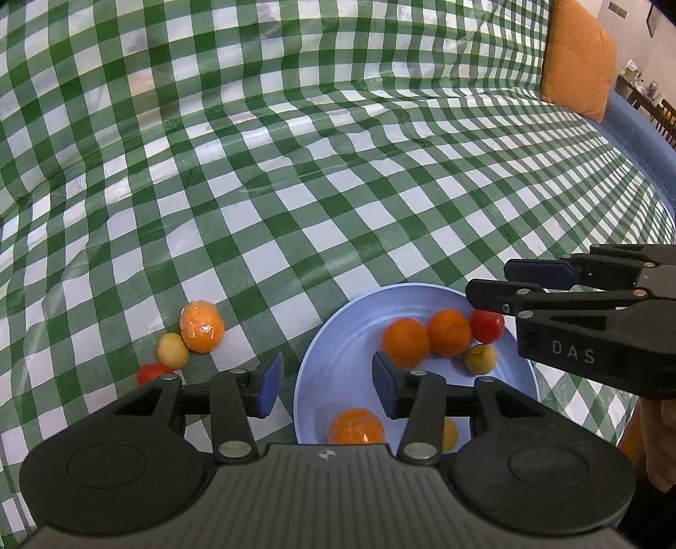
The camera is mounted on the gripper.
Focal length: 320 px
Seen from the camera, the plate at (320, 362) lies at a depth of 221 mm.
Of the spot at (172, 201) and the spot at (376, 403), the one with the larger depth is the spot at (172, 201).
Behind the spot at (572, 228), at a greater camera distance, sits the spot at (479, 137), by 86 mm.
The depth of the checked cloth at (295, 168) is 339 mm.
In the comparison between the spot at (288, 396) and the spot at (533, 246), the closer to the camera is the spot at (288, 396).
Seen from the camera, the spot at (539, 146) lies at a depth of 493 mm.
